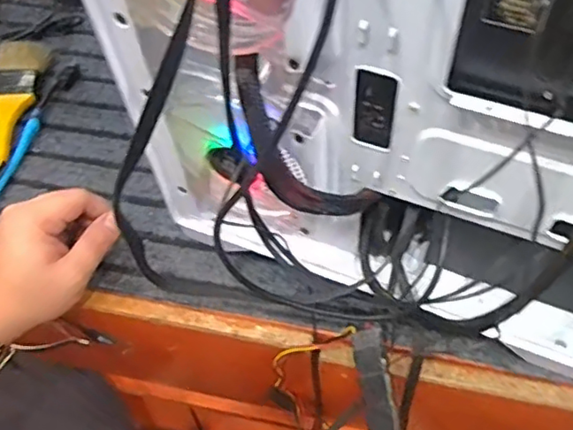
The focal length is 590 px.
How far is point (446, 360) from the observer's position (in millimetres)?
464

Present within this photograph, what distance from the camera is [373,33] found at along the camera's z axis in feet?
0.979

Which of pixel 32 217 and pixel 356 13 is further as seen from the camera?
pixel 32 217

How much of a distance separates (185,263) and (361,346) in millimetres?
191

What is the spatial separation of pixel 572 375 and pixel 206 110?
33.7 cm

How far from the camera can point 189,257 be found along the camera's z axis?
530 millimetres

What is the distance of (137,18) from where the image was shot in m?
0.338

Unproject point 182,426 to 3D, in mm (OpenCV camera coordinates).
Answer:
(-162, 331, 921)

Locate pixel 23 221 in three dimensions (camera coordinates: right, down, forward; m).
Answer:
(-0.209, 0.006, 0.477)

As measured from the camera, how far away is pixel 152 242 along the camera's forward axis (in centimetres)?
54.0

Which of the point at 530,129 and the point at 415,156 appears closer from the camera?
the point at 530,129

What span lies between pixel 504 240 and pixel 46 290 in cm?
34.3

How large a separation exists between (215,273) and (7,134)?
275 millimetres

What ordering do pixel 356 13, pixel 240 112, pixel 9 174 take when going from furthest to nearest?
pixel 9 174, pixel 240 112, pixel 356 13

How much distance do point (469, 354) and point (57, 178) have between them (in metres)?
0.413

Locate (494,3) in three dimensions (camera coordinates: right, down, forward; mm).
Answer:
(93, -94, 267)

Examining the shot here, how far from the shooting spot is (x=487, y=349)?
1.524 feet

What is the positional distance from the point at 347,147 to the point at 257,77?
0.074 m

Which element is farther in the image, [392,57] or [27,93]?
[27,93]

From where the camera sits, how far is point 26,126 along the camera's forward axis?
617mm

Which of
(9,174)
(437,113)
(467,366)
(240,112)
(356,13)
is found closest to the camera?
(356,13)

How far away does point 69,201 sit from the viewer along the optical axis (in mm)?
492

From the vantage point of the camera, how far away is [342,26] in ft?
1.001
